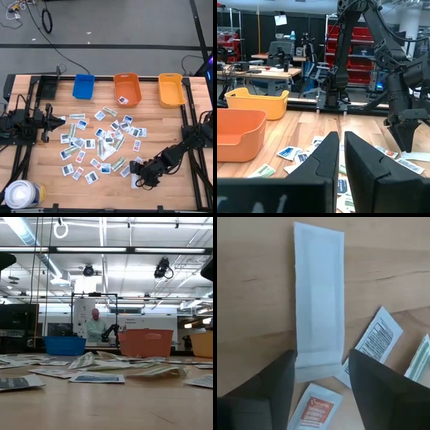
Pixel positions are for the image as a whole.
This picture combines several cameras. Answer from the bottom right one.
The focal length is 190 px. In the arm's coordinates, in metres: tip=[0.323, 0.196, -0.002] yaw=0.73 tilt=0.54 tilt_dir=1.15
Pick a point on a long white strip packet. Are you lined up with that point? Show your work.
Long white strip packet: at (318, 294)
Going straight down, the gripper lands at: (318, 354)
Offset right in the picture ≈ 0.000 m
Offset up in the picture ≈ 0.035 m
Picture right, in the arm's axes = (cos(yaw), sin(yaw)) = (cos(0.73), sin(0.73)) = (0.745, 0.667)
Picture up, in the arm's axes = (-sin(yaw), cos(yaw)) = (-0.667, 0.745)
Move = offset right · picture right + offset up · picture up = 0.000 · (0.745, 0.667) + 0.035 · (-0.667, 0.745) = (-0.023, 0.026) m
Goal = tip + move = (0.323, 0.196) + (-0.023, 0.026) = (0.300, 0.222) m
Distance to move = √((-0.023)² + 0.026²) = 0.035 m
Lined up (within 0.02 m)? 0.035 ≥ 0.02, so no
